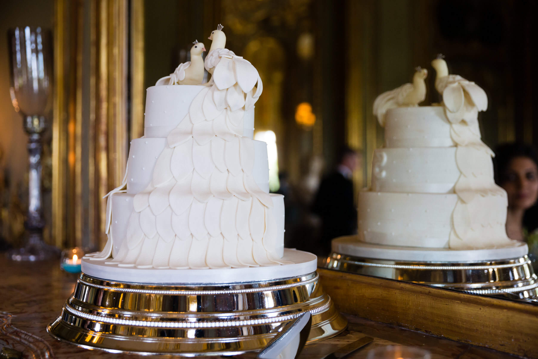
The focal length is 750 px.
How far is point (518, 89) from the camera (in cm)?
142.3
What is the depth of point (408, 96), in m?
1.41
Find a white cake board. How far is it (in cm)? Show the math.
Position in the image: (203, 275)
Opposite edges: (83, 272), (316, 267)
Size in the image = √((316 − 83)² + (272 − 267)²) = 233 px
True size ≈ 35.1 cm
Depth = focal length × true size ÷ size in the image = 750 × 35.1 ÷ 233 = 113.0 cm
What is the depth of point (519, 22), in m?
1.41
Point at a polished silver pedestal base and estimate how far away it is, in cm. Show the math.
Position in the image: (191, 315)
Opposite edges: (47, 328), (335, 310)
Size in the image = √((335 − 47)² + (328 − 310)²) = 289 px
True size ≈ 42.9 cm
Depth = focal length × true size ÷ size in the image = 750 × 42.9 ÷ 289 = 111.3 cm
